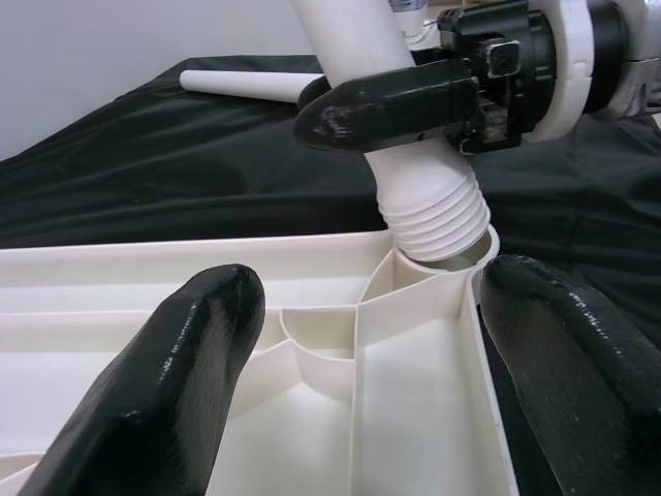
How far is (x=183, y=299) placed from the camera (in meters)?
0.075

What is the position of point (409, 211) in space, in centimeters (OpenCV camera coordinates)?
(3.5, -1.6, 18.8)

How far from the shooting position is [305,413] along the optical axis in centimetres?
18.5

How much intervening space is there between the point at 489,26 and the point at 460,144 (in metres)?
0.043

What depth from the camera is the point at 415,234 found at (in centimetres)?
19.3

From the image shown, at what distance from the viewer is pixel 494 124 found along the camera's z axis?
0.518 ft

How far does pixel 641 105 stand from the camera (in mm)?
159

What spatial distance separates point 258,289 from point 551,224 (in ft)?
0.917

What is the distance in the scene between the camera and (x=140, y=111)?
56.7 centimetres

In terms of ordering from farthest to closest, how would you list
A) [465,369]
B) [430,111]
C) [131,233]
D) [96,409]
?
[131,233] > [465,369] > [430,111] > [96,409]

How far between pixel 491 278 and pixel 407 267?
0.371 ft

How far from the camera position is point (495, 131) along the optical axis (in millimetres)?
160

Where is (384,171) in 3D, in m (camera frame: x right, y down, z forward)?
(0.023, -0.033, 0.186)

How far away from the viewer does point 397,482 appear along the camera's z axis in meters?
0.157

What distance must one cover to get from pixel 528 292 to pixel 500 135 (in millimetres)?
102

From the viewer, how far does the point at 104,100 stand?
0.588 m

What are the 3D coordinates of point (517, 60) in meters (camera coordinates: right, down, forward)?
(0.064, -0.065, 0.144)

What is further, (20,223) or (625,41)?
(20,223)

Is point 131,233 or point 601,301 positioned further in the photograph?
point 131,233

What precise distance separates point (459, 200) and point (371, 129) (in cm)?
6.3

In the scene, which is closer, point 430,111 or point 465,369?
point 430,111

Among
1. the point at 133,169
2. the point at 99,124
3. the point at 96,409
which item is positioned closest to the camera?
the point at 96,409

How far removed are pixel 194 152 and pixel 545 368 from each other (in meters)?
0.444
